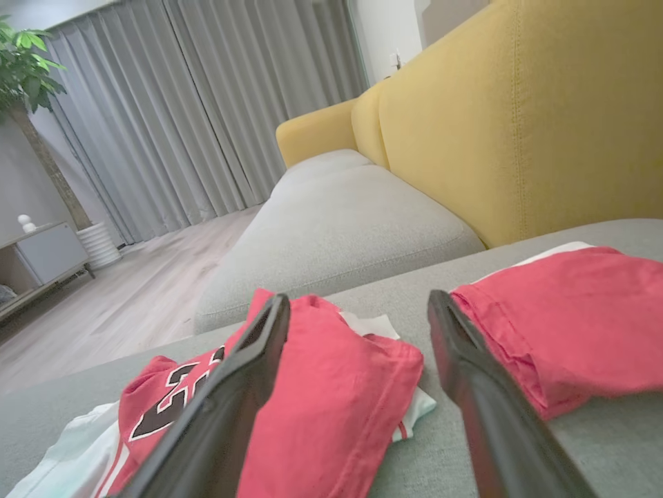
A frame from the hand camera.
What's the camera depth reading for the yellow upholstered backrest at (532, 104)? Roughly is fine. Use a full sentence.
The estimated depth of the yellow upholstered backrest at (532, 104) from the camera is 0.5 m.
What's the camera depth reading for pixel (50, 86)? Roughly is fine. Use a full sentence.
The estimated depth of pixel (50, 86) from the camera is 2.7 m.
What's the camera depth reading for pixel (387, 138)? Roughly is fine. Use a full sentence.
The estimated depth of pixel (387, 138) from the camera is 1.5 m.
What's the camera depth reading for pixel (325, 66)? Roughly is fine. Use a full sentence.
The estimated depth of pixel (325, 66) from the camera is 3.4 m.
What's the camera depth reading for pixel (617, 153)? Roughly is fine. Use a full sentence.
The estimated depth of pixel (617, 153) from the camera is 0.5 m.
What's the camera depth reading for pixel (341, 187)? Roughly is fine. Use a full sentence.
The estimated depth of pixel (341, 187) from the camera is 1.1 m.
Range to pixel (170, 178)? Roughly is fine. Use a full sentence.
Pixel (170, 178) appears at a camera distance of 3.7 m.
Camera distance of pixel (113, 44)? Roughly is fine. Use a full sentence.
The scene depth at pixel (113, 44) is 3.3 m.
